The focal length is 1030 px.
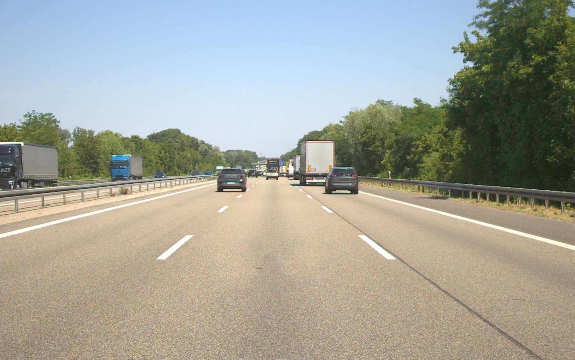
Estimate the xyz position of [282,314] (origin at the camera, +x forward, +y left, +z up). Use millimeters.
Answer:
(10701, 27, -1429)

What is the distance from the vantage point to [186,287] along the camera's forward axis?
1286 centimetres

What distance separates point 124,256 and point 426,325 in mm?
8281

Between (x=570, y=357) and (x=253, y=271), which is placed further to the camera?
(x=253, y=271)

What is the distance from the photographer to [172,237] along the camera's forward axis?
21.7 metres

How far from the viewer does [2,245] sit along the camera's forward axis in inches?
756

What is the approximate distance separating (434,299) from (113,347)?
4640 mm

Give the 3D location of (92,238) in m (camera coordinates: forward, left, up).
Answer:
(21.13, 3.98, -1.27)

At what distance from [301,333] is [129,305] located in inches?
103

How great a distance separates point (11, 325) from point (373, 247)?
421 inches

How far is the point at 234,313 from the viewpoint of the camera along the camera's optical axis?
10.7 meters

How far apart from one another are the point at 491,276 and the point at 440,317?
421cm

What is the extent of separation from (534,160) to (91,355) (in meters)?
44.1

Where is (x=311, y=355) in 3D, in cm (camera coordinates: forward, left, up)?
(832, -21, -144)

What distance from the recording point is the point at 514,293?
12.5 metres

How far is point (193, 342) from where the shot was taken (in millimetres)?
8886

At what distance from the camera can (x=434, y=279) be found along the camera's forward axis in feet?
46.2

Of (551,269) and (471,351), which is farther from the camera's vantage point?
(551,269)

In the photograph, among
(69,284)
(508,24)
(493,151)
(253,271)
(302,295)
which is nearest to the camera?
(302,295)

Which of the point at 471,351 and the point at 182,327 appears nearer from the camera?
the point at 471,351

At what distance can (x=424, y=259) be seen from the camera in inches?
670

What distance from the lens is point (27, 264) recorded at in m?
15.6

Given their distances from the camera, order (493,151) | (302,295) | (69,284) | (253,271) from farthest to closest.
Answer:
(493,151), (253,271), (69,284), (302,295)
